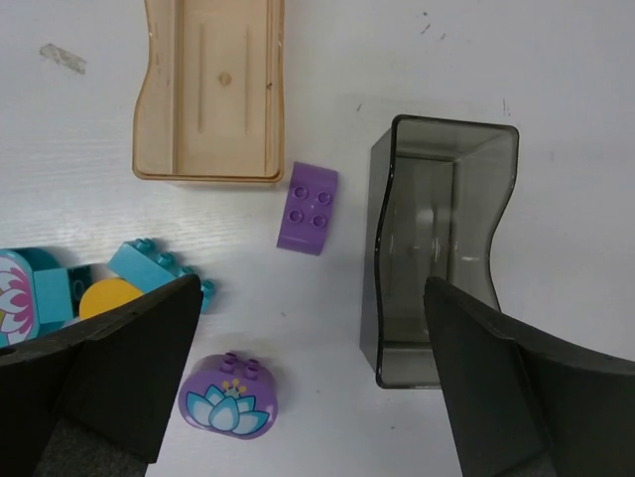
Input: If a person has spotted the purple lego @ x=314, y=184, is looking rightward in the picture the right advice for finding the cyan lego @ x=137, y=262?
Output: no
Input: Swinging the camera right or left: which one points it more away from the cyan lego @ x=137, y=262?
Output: right
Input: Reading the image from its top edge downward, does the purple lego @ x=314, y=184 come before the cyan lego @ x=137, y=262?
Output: yes
